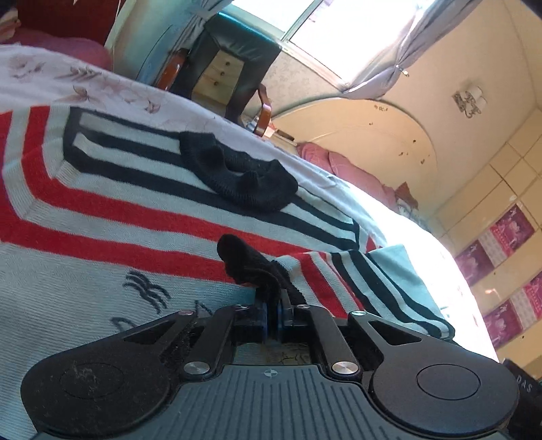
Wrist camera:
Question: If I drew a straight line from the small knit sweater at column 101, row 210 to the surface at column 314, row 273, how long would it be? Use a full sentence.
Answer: As the crow flies, the small knit sweater at column 101, row 210 to the surface at column 314, row 273 is 7.0 inches.

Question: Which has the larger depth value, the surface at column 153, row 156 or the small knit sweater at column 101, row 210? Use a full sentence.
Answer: Checking the surface at column 153, row 156 against the small knit sweater at column 101, row 210, the farther from the camera turns out to be the surface at column 153, row 156.

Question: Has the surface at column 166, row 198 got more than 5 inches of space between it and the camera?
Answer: Yes.

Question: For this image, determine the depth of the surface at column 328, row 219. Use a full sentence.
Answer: In this image, the depth of the surface at column 328, row 219 is roughly 13.5 inches.

